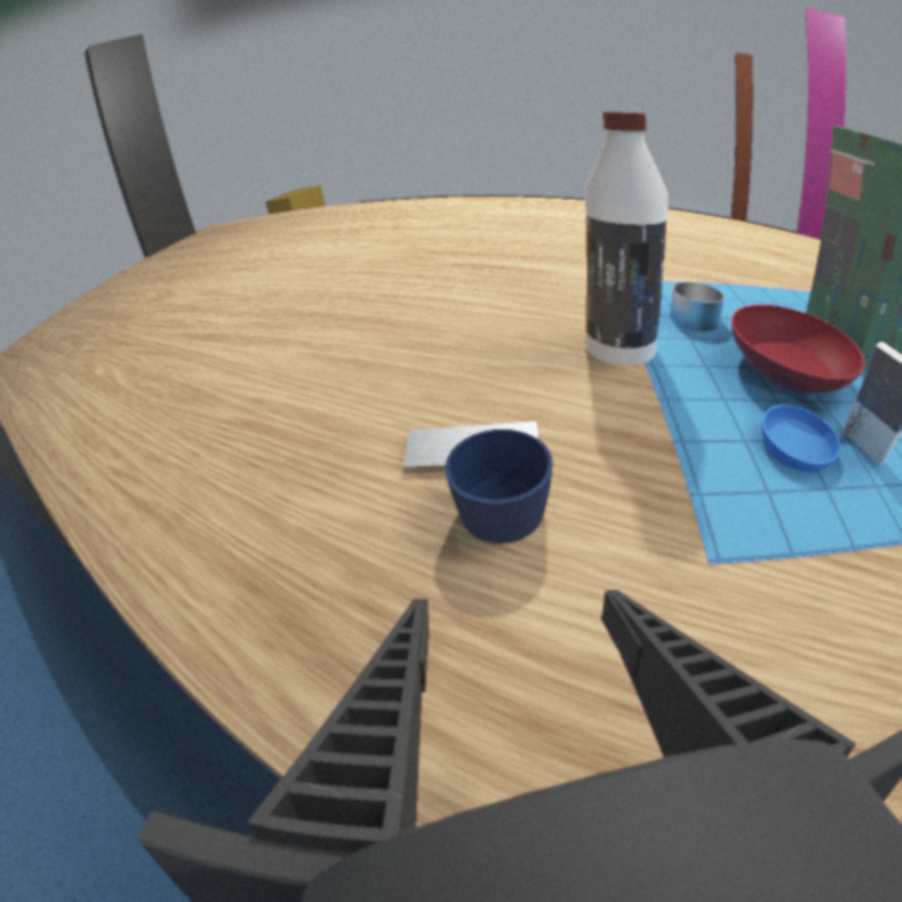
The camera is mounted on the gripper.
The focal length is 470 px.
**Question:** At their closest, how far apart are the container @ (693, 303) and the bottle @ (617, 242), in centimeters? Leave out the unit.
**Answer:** 4

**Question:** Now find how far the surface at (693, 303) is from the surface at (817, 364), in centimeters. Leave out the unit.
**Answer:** 12

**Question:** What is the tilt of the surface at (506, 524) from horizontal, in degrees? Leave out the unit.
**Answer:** 83

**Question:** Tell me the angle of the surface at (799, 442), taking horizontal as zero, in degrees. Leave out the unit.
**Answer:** 0

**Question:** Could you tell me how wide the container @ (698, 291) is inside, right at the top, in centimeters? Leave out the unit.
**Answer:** 5

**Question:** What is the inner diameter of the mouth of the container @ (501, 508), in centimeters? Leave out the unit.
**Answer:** 5

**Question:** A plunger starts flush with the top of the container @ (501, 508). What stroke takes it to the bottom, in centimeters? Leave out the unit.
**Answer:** 3

